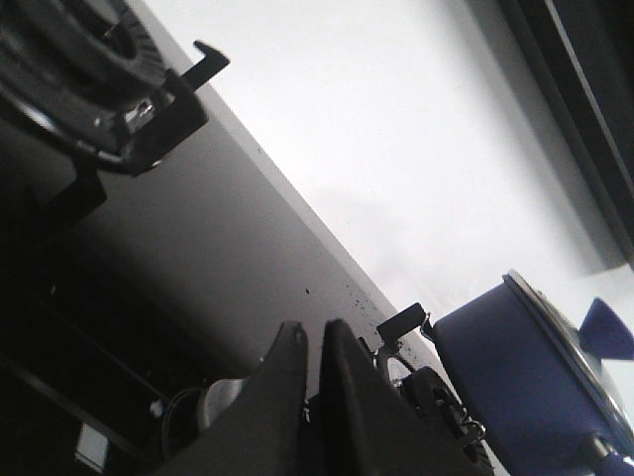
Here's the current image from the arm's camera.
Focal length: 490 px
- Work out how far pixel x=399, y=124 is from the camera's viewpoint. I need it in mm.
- 595 mm.
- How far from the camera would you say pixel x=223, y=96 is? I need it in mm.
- Pixel x=223, y=96 sits about 569 mm away.
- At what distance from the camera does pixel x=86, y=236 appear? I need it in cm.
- About 21.3 cm from the camera.
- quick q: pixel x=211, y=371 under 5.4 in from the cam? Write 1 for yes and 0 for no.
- 0
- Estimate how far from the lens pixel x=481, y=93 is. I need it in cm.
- I'd estimate 58.4 cm.
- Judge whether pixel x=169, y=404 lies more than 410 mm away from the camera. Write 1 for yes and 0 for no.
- 0
